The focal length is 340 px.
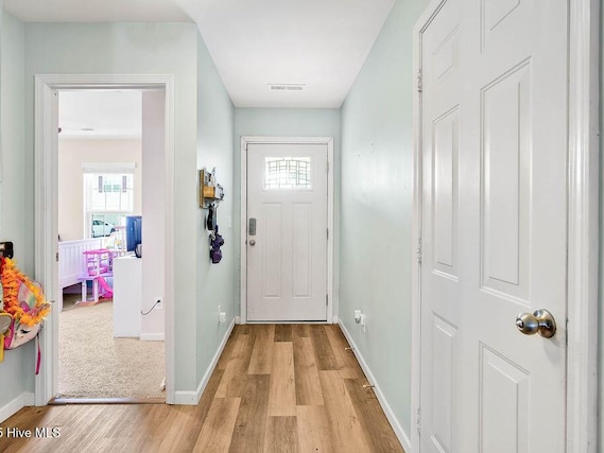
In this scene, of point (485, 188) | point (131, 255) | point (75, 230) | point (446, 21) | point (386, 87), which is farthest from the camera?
point (75, 230)

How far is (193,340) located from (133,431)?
1.84ft

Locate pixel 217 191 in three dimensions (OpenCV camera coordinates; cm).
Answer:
(-63, -26, 252)

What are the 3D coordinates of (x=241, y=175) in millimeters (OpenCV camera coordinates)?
(-688, -578, 3855)

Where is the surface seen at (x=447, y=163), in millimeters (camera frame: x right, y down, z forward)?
(569, -245, 1327)

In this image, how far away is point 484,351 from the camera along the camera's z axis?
1077 mm

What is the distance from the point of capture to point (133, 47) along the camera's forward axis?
2.17 m

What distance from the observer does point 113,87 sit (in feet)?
7.23

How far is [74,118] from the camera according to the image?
439 cm

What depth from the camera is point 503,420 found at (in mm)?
976

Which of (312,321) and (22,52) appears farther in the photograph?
(312,321)

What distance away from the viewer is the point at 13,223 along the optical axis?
2.08 metres

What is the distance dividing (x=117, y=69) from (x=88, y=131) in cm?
344

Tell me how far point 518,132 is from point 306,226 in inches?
121

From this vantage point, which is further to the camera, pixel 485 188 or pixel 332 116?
pixel 332 116

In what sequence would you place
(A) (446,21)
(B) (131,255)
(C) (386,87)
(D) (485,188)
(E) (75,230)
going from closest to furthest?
(D) (485,188)
(A) (446,21)
(C) (386,87)
(B) (131,255)
(E) (75,230)

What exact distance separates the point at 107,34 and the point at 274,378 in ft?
8.54

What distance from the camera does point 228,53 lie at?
2.61 m

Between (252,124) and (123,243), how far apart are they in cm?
283

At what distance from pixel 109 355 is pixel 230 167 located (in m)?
2.09

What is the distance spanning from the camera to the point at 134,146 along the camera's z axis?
5.45m

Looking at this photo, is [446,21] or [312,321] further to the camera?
[312,321]

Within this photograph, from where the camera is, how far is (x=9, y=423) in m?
1.96
